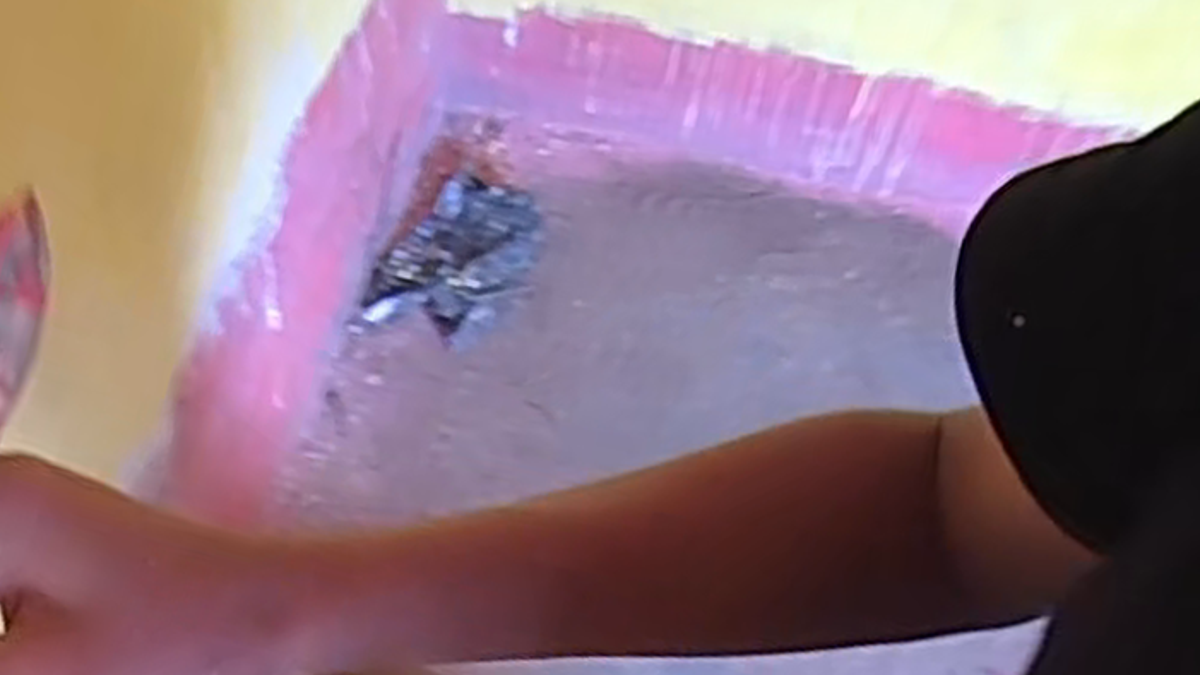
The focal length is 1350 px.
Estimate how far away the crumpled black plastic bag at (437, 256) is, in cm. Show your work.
Opposite edges: (500, 179), (361, 331)
Real size ≈ 28.9 cm
Size in pixels = √((500 - 361)² + (331 - 179)²) = 206 px
Depth = focal length · real size / size in pixels = 1350 · 28.9 / 206 = 189.4 cm
